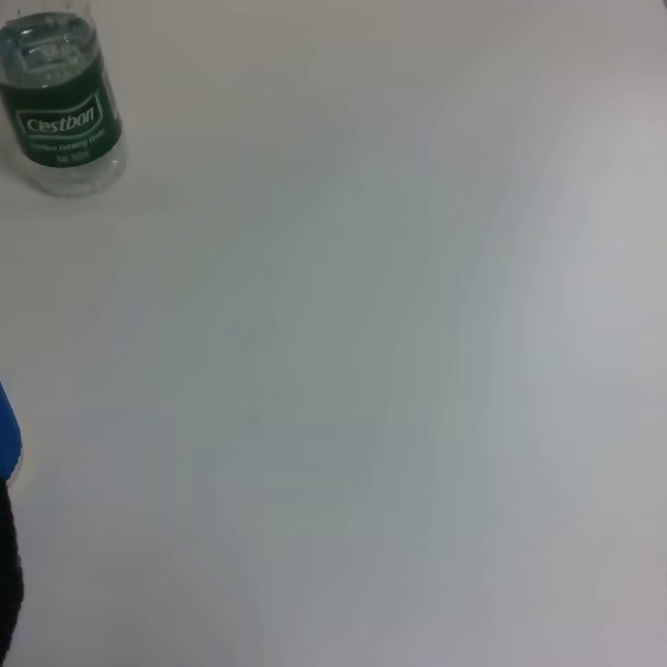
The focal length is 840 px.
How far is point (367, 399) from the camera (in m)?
0.386
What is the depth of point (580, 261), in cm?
44.9
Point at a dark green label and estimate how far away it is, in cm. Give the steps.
Pixel: (64, 120)
Opposite edges: (15, 130), (113, 102)
Size in the image = √((113 − 15)² + (130 − 102)²) = 102 px
Real size ≈ 5.0 cm
Distance from the camera = focal length × real size ÷ size in the image = 840 × 5.0 ÷ 102 = 41.2 cm
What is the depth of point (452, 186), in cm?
47.8
